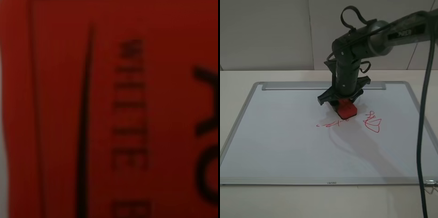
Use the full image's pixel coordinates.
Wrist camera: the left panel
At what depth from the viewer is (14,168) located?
0.11 meters

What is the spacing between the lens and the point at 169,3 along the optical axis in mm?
106

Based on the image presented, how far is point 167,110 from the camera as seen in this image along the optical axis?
0.11m

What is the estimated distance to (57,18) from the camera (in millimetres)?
106

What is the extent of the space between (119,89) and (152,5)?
0.048ft

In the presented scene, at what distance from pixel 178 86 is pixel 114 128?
0.50 inches

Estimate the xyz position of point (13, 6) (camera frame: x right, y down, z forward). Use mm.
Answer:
(-15, -16, 106)

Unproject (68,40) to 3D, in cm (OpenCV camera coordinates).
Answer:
(-0.7, -1.1, 10.7)

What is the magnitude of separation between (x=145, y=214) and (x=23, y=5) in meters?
0.04

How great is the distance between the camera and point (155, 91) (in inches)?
4.24

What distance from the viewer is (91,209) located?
111 mm

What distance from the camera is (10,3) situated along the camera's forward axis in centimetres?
10.5

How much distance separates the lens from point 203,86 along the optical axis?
0.352 ft

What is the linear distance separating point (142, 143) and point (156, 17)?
21 millimetres
